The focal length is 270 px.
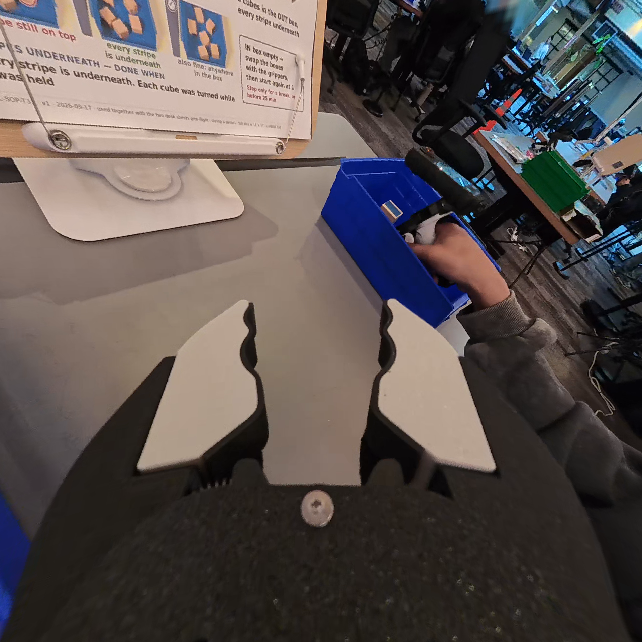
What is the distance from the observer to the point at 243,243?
38.7cm

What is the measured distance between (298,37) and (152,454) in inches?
15.19

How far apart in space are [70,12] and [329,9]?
114.57 inches

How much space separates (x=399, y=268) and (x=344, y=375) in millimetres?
183

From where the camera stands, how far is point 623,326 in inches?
122.99

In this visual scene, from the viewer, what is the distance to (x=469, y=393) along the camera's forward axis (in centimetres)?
7.7

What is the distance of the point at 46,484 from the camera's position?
201 millimetres

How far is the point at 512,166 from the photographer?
1366 mm

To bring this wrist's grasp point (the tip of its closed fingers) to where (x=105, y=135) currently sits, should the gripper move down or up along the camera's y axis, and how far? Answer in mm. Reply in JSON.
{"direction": "up", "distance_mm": 126}

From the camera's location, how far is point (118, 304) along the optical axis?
27.8 centimetres

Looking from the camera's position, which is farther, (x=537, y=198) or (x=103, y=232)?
(x=537, y=198)

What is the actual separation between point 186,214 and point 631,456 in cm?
65.5

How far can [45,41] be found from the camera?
0.557 ft

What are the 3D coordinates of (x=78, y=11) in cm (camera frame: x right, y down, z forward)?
(-15.6, -19.9, 17.3)

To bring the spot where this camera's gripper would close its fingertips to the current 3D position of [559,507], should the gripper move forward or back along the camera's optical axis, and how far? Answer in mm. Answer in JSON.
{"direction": "back", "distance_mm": 90}

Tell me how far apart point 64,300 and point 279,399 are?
23.2cm

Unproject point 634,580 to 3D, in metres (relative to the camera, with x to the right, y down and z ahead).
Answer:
(0.318, 0.263, 0.273)

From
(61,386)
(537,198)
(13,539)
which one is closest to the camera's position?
(13,539)

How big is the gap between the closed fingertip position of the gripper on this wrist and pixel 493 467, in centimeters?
10.2

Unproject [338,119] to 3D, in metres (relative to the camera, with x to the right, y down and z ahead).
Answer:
(0.046, -0.533, 0.714)

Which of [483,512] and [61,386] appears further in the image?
[61,386]

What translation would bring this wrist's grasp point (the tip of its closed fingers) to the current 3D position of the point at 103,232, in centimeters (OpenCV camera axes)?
(-24.1, -8.9, 15.7)

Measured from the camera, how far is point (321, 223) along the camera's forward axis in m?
0.49

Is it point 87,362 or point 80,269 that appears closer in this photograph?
point 87,362

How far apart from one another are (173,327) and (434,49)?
12.735 feet

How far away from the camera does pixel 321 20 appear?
28.4cm

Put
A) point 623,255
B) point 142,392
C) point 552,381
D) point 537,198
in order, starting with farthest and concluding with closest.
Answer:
point 623,255, point 537,198, point 552,381, point 142,392
